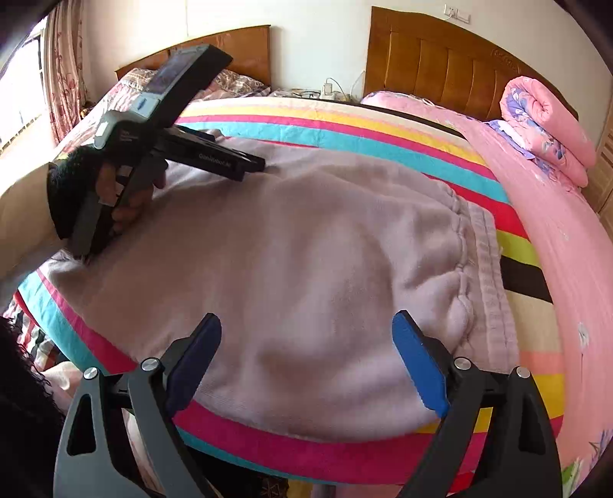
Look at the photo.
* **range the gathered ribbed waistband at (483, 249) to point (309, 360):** 154 mm
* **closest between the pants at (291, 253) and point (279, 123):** The pants at (291, 253)
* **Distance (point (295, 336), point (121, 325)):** 120 mm
